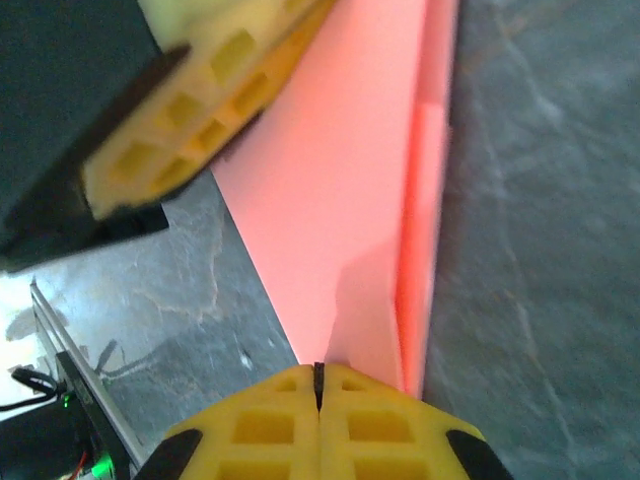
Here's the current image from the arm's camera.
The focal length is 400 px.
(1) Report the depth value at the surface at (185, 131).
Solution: 6.8 centimeters
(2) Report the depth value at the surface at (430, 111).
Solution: 6.4 centimeters
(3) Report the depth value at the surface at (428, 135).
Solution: 6.5 centimeters
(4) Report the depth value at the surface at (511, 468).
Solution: 6.6 centimeters
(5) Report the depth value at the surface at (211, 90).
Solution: 6.4 centimeters
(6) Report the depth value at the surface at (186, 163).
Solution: 8.1 centimeters
